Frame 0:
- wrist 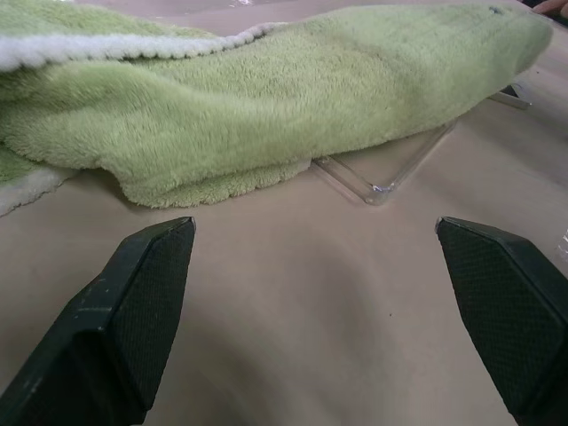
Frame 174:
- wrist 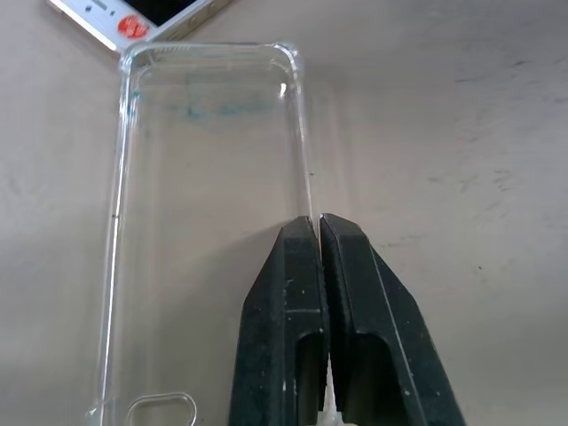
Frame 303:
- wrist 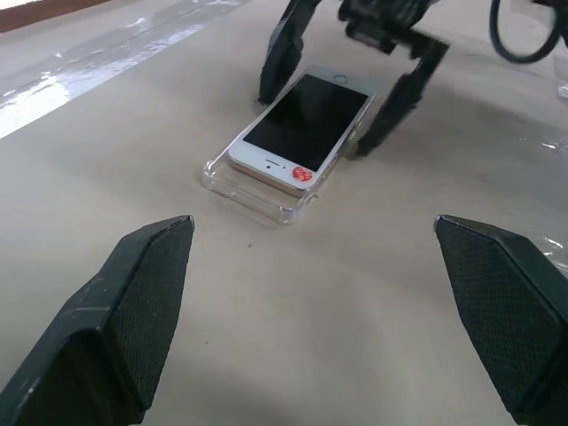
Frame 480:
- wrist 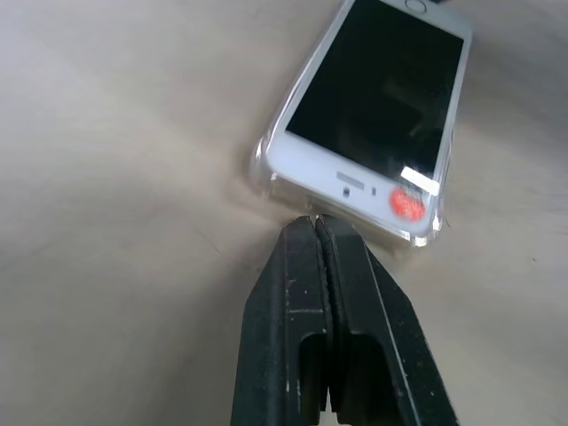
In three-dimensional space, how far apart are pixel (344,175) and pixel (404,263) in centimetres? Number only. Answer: 3.4
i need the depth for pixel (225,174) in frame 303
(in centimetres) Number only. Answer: 17.8
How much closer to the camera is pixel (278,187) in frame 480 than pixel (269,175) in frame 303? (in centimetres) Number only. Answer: 7.1
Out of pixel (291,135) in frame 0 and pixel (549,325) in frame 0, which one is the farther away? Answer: pixel (291,135) in frame 0
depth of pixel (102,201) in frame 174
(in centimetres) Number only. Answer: 10.5
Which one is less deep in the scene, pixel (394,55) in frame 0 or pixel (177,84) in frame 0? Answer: pixel (177,84) in frame 0
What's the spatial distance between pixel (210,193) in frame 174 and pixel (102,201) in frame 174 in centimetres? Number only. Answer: 3.2
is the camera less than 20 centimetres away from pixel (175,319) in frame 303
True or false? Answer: true
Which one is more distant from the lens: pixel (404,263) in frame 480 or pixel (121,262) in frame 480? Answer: pixel (404,263) in frame 480
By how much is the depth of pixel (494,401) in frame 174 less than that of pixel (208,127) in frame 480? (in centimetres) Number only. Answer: 2.3
